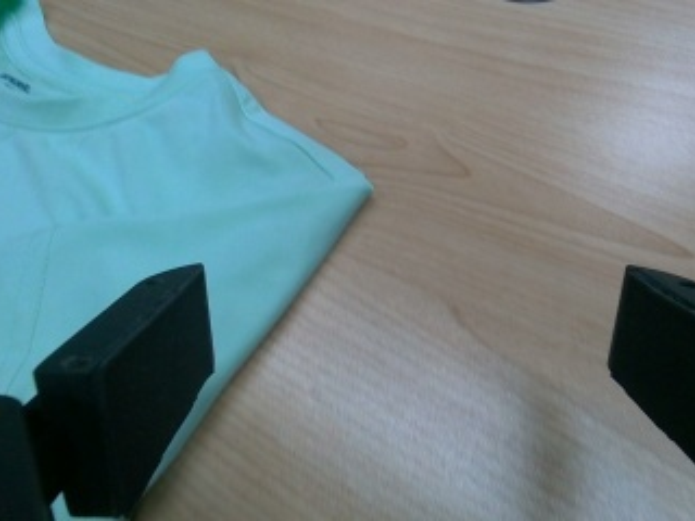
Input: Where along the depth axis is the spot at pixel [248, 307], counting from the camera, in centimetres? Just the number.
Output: 13.8
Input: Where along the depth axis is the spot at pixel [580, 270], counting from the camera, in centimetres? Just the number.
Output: 13.7
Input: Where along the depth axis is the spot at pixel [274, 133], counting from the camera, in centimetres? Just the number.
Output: 17.0
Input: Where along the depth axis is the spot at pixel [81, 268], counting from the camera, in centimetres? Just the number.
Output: 15.0
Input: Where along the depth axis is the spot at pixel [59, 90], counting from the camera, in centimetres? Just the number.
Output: 19.3
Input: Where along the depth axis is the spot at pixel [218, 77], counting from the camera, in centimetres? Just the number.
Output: 18.0
